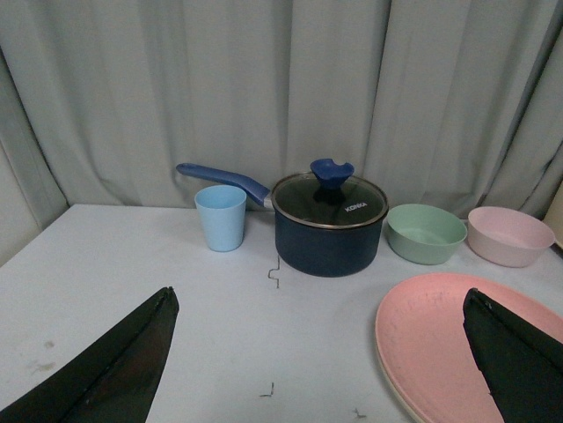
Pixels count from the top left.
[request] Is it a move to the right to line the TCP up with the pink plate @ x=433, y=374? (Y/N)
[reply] Y
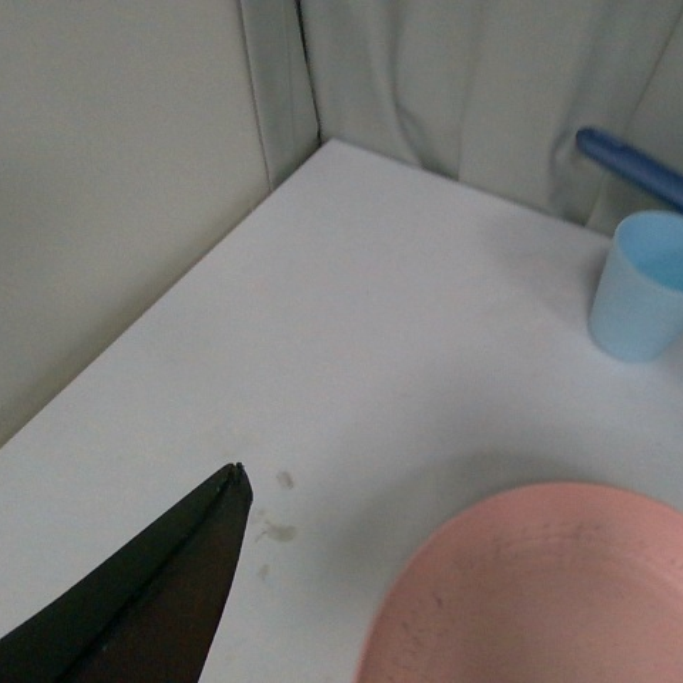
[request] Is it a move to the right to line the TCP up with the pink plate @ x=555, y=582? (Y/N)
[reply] Y
